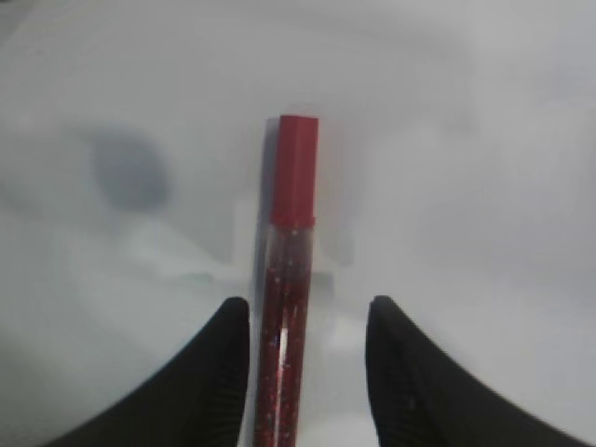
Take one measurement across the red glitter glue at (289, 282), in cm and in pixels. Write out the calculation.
Physical size ≈ 1.4 cm
Opposite edges: (265, 280), (309, 284)
Apparent size = √((309 − 265)² + (284 − 280)²) = 44 px
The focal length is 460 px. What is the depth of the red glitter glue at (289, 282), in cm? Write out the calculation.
Depth = focal length × physical size / apparent size = 460 × 1.4 / 44 = 14.6 cm
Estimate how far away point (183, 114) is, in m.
0.14
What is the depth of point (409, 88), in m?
0.14
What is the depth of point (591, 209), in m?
0.14
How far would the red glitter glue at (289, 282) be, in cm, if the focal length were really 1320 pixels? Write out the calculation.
Depth = focal length × physical size / apparent size = 1320 × 1.4 / 44 = 42.0 cm
